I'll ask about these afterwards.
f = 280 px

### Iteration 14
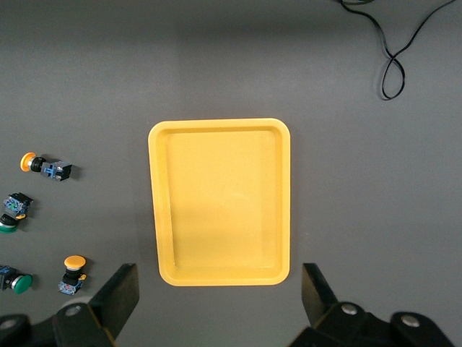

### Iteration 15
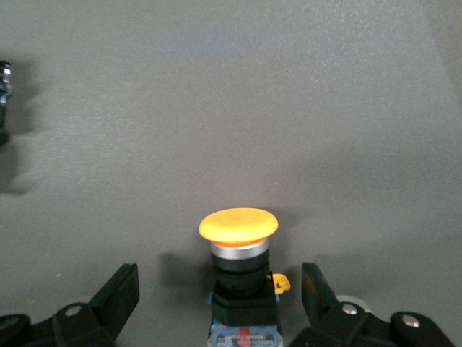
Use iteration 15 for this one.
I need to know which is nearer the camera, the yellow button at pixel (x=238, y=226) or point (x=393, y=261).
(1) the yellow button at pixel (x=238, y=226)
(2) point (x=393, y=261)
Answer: (1)

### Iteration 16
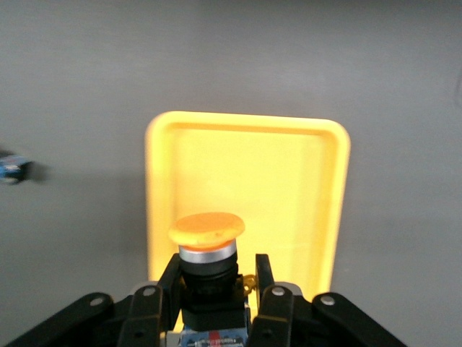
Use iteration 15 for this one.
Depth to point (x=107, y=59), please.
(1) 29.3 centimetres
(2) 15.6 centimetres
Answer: (2)
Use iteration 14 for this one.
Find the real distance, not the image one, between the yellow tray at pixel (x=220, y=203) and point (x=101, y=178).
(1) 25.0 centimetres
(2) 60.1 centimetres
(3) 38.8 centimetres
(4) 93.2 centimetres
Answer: (1)
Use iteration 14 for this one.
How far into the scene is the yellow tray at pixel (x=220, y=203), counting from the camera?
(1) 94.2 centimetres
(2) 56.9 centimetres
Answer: (2)
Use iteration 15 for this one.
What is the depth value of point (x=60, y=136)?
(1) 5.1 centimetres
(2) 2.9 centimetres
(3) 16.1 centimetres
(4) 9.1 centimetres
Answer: (3)
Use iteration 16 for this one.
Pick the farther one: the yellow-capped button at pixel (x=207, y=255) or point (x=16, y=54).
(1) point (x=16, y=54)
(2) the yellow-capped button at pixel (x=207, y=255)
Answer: (1)
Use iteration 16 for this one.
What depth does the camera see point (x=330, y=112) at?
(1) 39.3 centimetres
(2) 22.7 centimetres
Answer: (1)
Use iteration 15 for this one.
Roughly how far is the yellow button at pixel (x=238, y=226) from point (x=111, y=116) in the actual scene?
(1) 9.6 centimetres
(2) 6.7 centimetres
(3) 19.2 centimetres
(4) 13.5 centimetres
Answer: (1)
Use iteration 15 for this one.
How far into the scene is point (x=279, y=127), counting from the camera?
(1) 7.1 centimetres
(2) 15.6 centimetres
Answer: (2)
